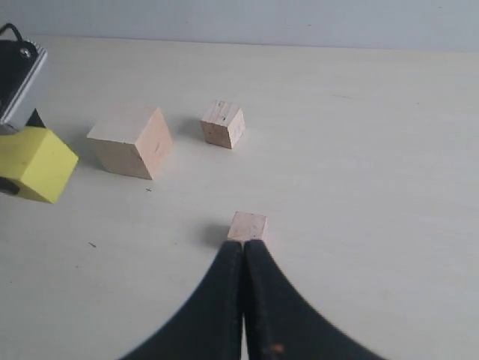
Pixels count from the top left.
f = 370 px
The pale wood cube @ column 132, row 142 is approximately 0.111 metres in width.
